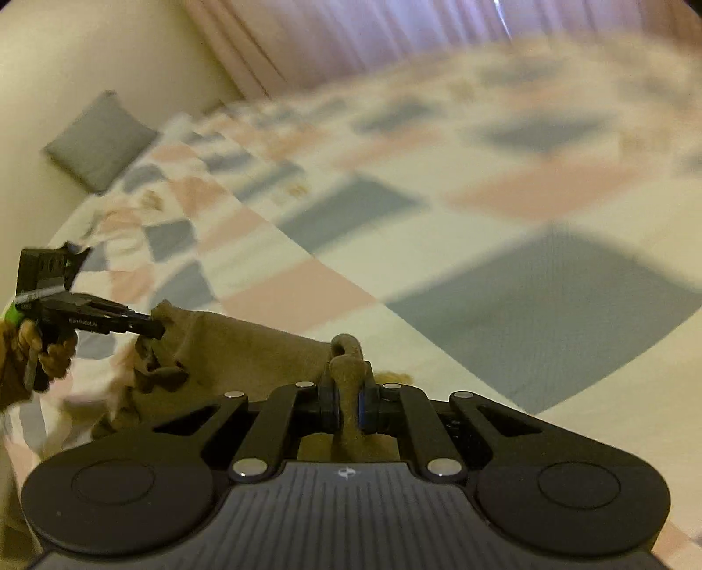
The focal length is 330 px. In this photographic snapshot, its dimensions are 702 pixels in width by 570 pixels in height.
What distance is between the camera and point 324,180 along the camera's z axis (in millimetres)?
421

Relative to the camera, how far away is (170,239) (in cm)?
59.6

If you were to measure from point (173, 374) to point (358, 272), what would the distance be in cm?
16.8

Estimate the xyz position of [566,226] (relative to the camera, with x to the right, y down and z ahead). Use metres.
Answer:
(0.157, -0.054, 0.199)

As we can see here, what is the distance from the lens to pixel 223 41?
1.306 meters

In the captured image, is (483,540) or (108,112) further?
(108,112)

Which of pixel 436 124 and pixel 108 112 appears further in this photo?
pixel 108 112

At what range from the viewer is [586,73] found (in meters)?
0.360

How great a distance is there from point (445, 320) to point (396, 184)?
192 mm

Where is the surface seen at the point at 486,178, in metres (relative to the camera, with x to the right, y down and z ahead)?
(0.128, -0.117, 0.278)

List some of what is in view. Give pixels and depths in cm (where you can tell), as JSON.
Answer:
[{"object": "garment", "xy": [246, 346]}, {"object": "grey pillow", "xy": [100, 140], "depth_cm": 94.4}]

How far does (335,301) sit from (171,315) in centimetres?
14.3

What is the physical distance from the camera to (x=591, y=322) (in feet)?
0.493

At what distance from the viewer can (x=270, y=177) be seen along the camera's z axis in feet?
1.746

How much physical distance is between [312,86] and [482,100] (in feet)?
4.531

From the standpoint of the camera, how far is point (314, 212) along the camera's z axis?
1.219 feet

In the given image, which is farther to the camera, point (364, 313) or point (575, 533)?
point (364, 313)

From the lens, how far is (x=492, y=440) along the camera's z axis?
0.212 feet
